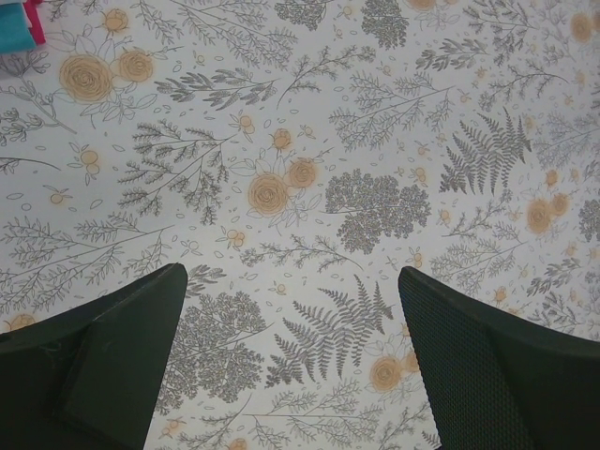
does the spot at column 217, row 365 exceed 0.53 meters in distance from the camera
no
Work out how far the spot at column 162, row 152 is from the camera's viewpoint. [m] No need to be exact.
0.32
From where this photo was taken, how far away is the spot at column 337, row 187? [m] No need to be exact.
0.38
